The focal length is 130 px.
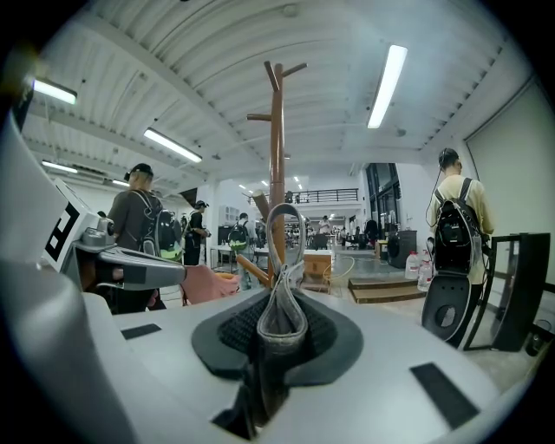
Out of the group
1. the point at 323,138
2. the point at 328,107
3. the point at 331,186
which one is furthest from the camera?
the point at 331,186

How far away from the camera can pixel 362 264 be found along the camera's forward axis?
11.741ft

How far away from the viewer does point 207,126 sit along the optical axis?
1.965 meters

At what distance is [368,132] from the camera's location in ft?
6.630

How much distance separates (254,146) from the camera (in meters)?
2.736

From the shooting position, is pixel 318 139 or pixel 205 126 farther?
pixel 318 139

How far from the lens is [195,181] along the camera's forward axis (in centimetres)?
413.7

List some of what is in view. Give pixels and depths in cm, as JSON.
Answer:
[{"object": "coat stand", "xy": [277, 155], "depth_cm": 26.9}]

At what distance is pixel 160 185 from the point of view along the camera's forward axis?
13.060 feet

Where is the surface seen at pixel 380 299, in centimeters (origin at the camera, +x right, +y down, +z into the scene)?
(180.1, 137.9, 180.2)

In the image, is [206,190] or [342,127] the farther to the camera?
[206,190]

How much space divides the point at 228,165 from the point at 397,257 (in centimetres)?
532.7

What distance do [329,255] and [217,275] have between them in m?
1.990

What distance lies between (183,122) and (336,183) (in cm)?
657.5

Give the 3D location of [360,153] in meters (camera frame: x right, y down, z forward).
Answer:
(1.928, -1.660, 2.627)

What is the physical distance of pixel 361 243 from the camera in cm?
645.1

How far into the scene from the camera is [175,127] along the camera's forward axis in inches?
71.37

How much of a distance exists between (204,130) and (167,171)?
245.2 centimetres
